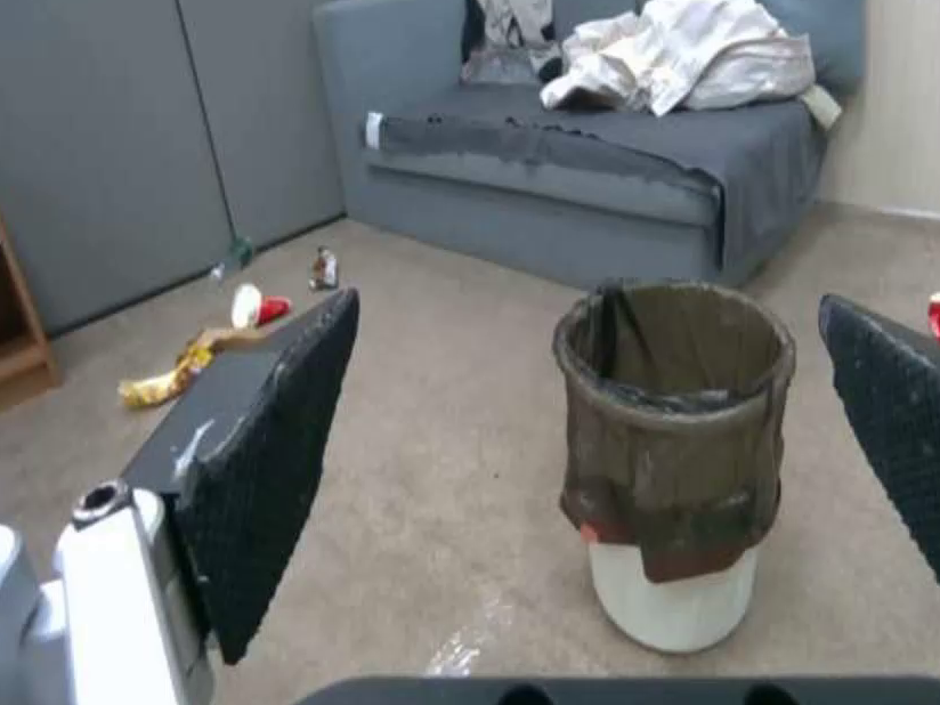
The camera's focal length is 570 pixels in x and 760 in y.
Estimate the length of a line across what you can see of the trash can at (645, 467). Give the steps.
True span ≈ 21.4 cm
Opposite edges: (567, 467), (779, 467)
Span in the image = 779 - 567 = 212 px
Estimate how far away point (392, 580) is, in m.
0.76
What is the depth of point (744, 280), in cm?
134.0
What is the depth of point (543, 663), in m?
0.64
